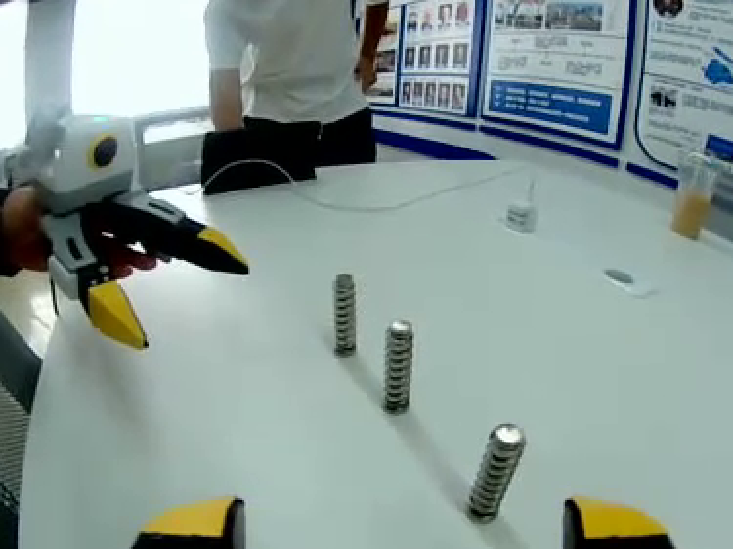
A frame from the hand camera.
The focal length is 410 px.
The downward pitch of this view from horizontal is 25°.
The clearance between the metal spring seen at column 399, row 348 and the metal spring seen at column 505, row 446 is 8 centimeters.
